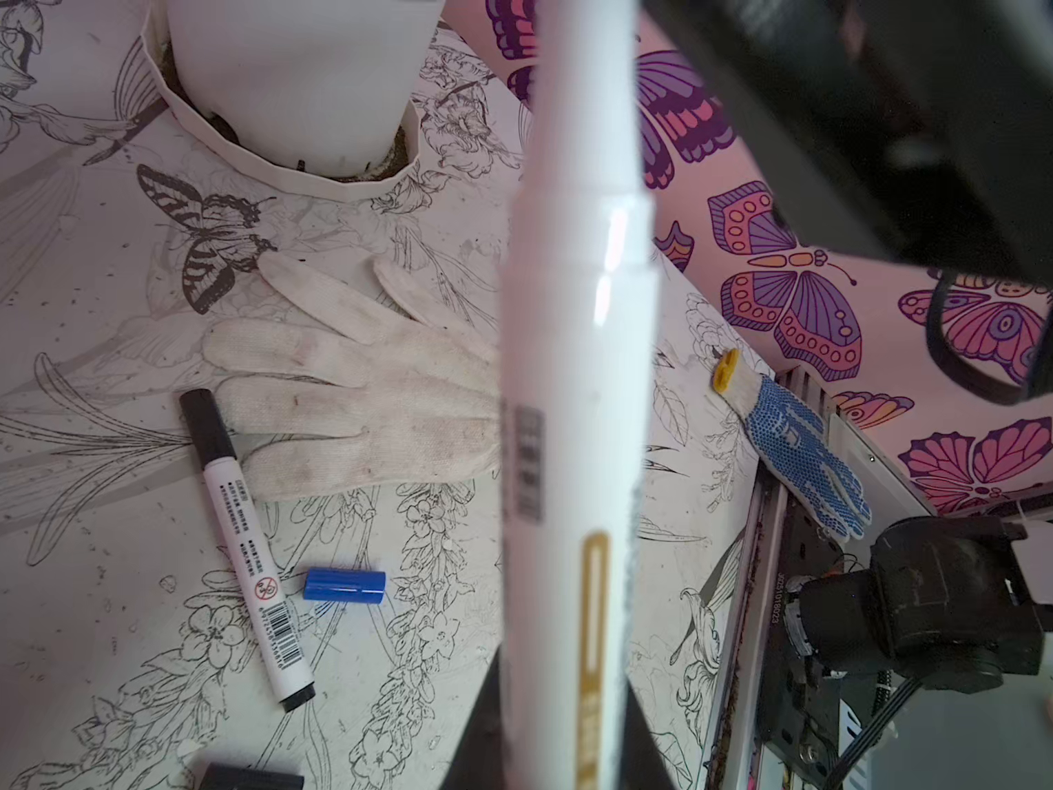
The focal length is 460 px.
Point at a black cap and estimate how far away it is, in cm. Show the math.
Location: (205, 425)
Opposite edges: (192, 390), (218, 458)
Size in pixels = sqrt((218 - 192)**2 + (458 - 390)**2) = 73 px
Actual size ~ 3.3 cm
Distance = focal length * actual size / size in pixels = 460 * 3.3 / 73 = 20.8 cm
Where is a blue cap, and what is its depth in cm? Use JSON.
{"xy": [329, 583], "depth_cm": 21.1}
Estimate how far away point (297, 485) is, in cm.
22.6
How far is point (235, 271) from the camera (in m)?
0.256
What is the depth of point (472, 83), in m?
0.458
